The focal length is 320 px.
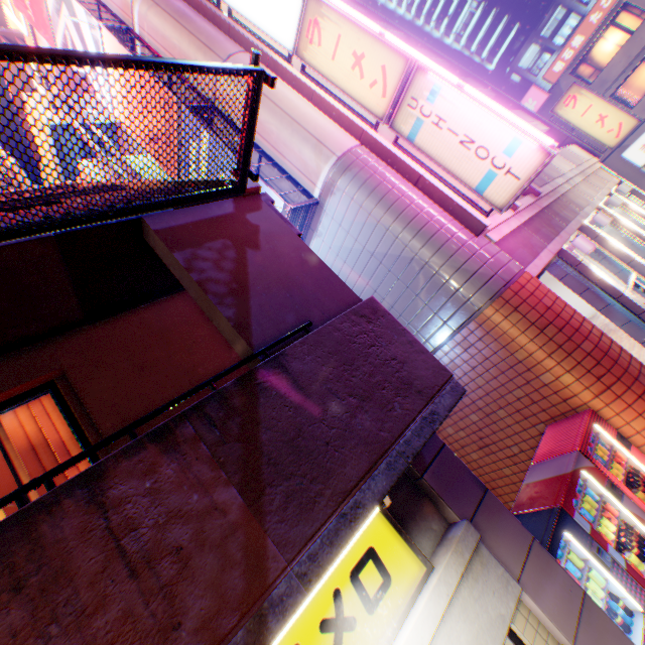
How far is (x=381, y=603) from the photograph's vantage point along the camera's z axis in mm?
2512

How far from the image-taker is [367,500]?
2.06 metres

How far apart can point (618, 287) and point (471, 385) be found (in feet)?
14.5

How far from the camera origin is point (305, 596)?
5.49 feet

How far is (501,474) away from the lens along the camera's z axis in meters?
7.55

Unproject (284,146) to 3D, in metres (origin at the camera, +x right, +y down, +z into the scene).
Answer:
(-0.94, -4.36, 8.00)

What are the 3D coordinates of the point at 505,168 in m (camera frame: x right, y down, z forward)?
(3.68, -3.10, 6.50)

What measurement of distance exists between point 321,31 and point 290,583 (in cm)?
1055

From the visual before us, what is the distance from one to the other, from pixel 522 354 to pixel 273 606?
6.05 meters

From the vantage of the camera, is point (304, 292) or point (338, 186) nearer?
point (304, 292)

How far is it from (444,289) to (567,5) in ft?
185

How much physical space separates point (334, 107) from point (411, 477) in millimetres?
7961

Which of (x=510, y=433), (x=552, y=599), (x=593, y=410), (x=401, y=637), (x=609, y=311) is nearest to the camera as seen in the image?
(x=401, y=637)

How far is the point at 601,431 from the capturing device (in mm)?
5441

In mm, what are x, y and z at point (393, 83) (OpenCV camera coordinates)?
(1604, -5404, 7281)

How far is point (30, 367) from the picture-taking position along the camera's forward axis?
305 cm

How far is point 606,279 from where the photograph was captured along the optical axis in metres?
7.74

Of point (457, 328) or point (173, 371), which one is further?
point (457, 328)

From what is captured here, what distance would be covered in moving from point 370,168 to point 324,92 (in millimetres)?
3309

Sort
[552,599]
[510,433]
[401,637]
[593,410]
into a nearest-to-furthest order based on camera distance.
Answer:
[401,637] → [552,599] → [593,410] → [510,433]

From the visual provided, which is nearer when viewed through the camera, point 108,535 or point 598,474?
point 108,535

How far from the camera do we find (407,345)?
2.96m

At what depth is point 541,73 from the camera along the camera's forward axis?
42.8 metres
